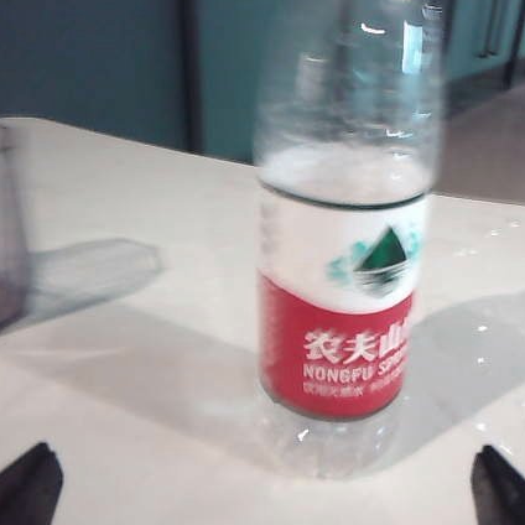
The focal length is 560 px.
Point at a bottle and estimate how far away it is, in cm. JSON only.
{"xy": [347, 130], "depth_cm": 17.2}
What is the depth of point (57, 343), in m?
0.308
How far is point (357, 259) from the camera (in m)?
0.185
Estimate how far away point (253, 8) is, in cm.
196.4
